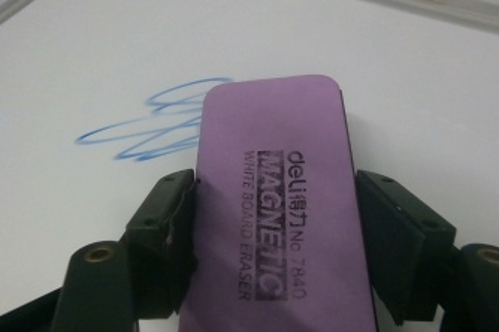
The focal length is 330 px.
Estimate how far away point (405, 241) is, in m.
0.068
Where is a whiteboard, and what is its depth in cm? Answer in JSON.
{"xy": [33, 193], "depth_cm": 15.0}
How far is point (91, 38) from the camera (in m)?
0.199
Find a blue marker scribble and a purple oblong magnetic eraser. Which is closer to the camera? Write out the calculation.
Blue marker scribble: at (163, 132), depth ≈ 15.4 cm
Purple oblong magnetic eraser: at (278, 302), depth ≈ 7.5 cm
Comparison: 7.5 < 15.4
Closer to the camera: purple oblong magnetic eraser
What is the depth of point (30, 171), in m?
0.157
